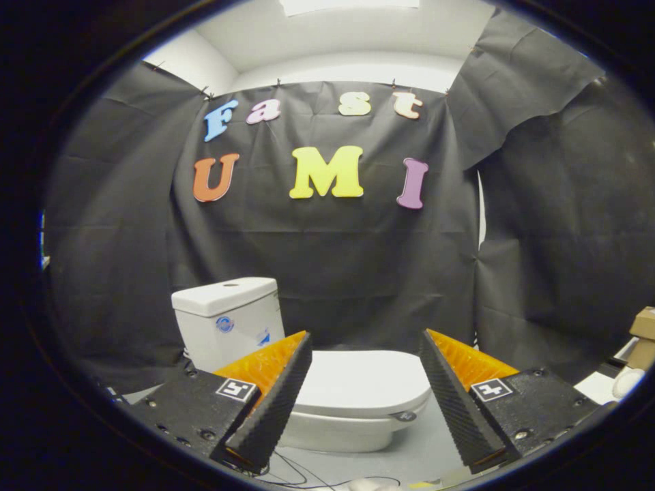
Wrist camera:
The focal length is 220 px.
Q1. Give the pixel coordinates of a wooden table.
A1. No wooden table in view

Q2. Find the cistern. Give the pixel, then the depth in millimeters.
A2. (228, 319), 449 mm

